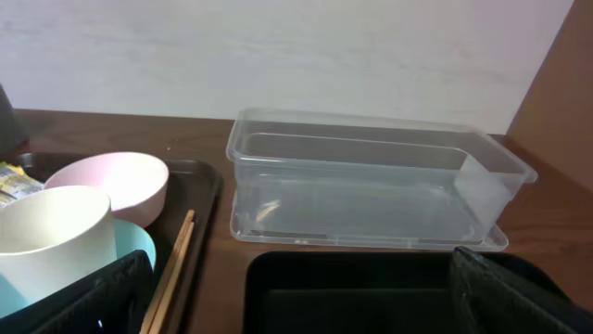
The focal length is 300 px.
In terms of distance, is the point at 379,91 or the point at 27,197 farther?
the point at 379,91

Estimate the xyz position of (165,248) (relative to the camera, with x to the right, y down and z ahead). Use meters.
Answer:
(-0.133, 0.085, 0.310)

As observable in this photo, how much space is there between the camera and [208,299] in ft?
0.873

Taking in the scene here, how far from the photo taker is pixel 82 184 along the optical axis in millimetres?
335

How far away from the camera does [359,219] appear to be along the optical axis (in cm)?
34.3

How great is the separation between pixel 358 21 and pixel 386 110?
17.8 centimetres

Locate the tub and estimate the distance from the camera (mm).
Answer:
[360, 186], 309 mm

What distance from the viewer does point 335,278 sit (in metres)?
0.277

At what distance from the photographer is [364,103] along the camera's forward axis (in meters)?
0.589

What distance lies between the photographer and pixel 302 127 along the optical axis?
15.14 inches

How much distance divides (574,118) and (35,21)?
91.7cm

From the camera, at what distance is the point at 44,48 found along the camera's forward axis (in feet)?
1.702

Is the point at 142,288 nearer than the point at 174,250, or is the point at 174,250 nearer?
the point at 142,288

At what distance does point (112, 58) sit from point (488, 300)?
629mm

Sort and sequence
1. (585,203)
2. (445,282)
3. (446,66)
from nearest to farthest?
(445,282) → (585,203) → (446,66)

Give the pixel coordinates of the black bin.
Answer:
(372,288)

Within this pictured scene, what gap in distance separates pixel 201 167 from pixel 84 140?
0.222 meters

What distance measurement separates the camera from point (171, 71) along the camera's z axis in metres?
0.547

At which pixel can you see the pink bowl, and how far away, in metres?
(121, 181), 0.366 metres

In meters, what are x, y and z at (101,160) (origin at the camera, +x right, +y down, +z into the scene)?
(-0.229, -0.007, 0.355)
